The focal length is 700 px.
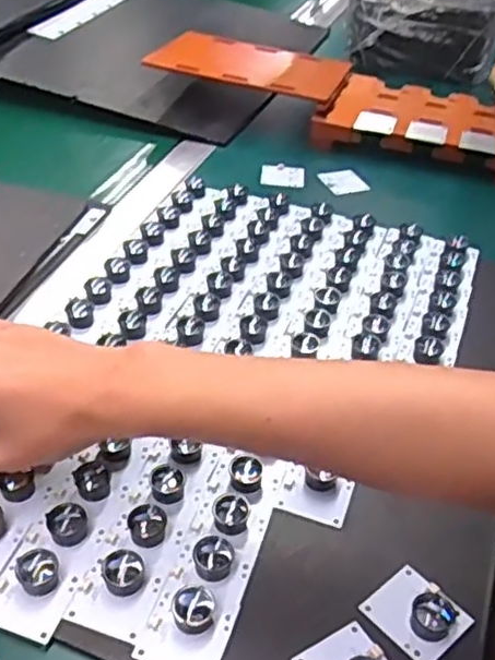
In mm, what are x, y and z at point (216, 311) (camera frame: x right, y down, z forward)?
(-25, -15, 574)

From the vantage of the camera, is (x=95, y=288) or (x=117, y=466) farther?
(x=95, y=288)

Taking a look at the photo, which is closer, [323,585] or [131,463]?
[323,585]

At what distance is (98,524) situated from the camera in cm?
41.3

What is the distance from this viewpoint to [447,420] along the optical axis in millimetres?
316

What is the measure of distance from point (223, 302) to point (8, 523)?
0.258 meters

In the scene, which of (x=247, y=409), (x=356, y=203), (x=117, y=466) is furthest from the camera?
(x=356, y=203)

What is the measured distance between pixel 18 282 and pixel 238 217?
22.6 centimetres

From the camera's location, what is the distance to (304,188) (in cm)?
77.5

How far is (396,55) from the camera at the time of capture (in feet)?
3.335

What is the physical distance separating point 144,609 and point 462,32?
2.972ft

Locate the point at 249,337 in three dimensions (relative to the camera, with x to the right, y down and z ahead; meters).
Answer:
(0.002, 0.006, 0.551)

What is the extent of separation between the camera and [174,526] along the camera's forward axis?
41.8 cm

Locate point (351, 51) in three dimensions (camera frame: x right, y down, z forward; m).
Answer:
(0.148, -0.397, 1.035)

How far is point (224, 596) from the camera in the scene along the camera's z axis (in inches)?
15.12

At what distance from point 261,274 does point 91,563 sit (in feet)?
1.038

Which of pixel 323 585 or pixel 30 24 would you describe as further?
pixel 30 24

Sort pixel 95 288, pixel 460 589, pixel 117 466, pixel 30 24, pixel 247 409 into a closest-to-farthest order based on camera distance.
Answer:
pixel 247 409, pixel 460 589, pixel 117 466, pixel 95 288, pixel 30 24

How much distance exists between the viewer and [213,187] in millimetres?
757

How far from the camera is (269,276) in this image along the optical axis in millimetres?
607

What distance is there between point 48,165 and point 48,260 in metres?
0.261

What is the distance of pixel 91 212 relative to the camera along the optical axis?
689 mm

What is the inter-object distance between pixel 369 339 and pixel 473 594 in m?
0.211
